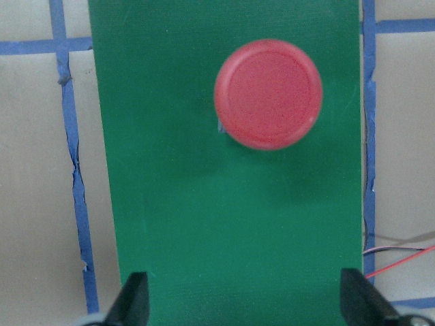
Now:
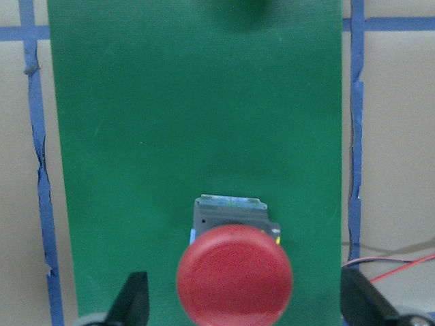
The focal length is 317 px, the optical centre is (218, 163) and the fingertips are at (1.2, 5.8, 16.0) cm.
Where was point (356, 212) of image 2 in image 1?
[371, 204]
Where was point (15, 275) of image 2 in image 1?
[53, 272]
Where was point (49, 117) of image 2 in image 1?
[82, 123]
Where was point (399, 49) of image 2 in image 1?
[408, 49]
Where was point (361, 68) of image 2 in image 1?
[373, 68]
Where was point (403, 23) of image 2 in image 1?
[412, 25]
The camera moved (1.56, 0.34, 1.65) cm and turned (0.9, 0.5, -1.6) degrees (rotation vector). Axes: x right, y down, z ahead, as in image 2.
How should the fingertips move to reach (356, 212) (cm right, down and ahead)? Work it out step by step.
In image 1: (371, 204)
Lens distortion: small, but the parallax is too slight for a reliable depth
Estimated depth ~ 24.7 cm
Right of the camera = (x - centre x) * depth / focal length = (356 - 218) * 24.7 / 317 = 10.8 cm
Down from the camera = (y - centre y) * depth / focal length = (212 - 163) * 24.7 / 317 = 3.8 cm
Offset = (right, down, depth) - fingertips = (10.8, 3.8, 24.7) - (1.2, 5.8, 16.0) = (9.6, -2.0, 8.7) cm
If I closed now, would that point be between the fingertips? no
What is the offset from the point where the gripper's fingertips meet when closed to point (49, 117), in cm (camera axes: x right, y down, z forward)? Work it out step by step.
In image 1: (82, 123)
Lens distortion: small
Corrected for the turn = (82, 123) rotated by (-0.9, -0.5, 1.6) degrees = (80, 124)
Shift in x = 80 - 49 = 31 px
Pixels from centre = 80 - 218 = -138 px
Depth = (focal length * move right - pixels from centre * move ahead) / shift = (317 * 1.56 - (-138) * 1.65) / 31 = (494.52 - (-227.7)) / 31 = 722.22 / 31 = 23.3 cm
Right of the camera = (x - centre x) * depth / focal length = (49 - 218) * 23.3 / 317 = -12.4 cm
Down from the camera = (y - centre y) * depth / focal length = (117 - 163) * 23.3 / 317 = -3.4 cm
Offset = (right, down, depth) - fingertips = (-12.4, -3.4, 23.3) - (1.2, 5.8, 16.0) = (-13.6, -9.2, 7.3) cm
If I closed now, would that point be between the fingertips? no
